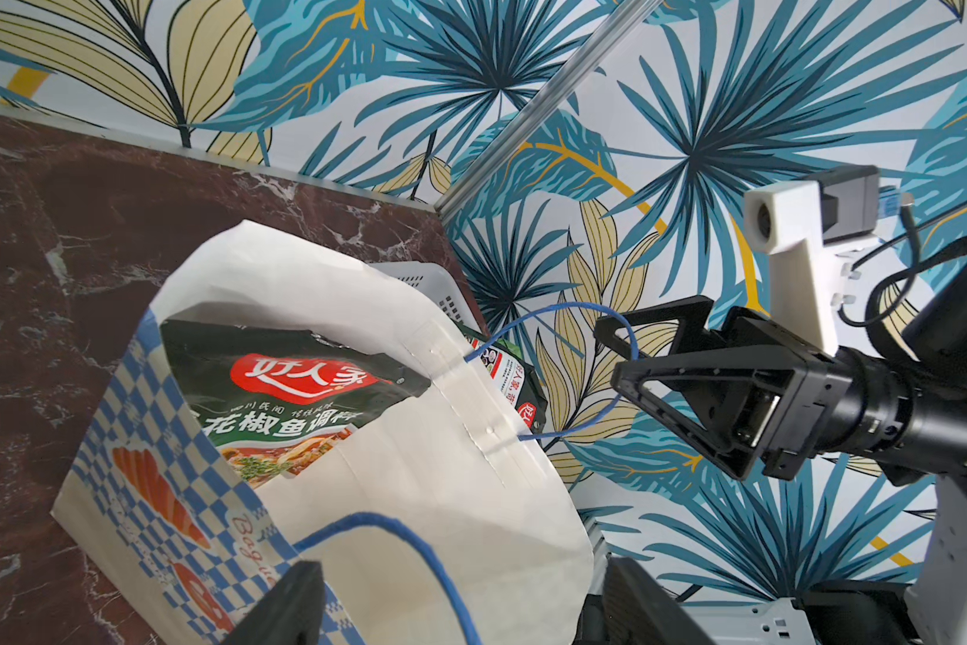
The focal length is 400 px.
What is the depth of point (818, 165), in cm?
55.8
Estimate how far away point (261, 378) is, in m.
0.232
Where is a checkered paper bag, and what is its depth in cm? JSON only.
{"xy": [191, 539], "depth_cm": 19.8}
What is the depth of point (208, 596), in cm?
21.9
